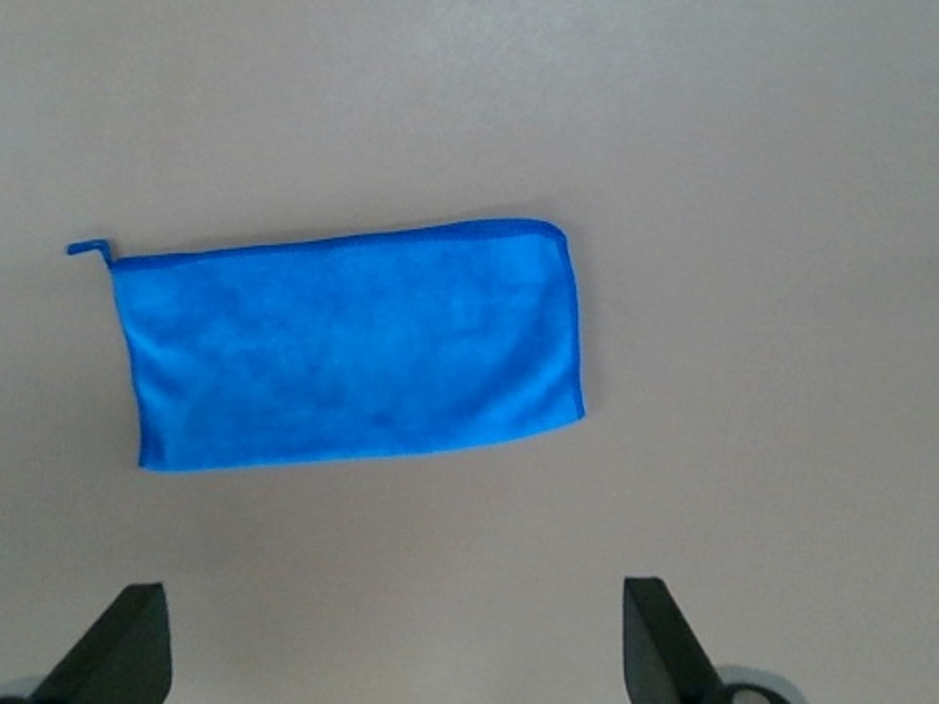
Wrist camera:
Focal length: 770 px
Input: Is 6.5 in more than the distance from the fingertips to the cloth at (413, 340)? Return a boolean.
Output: False
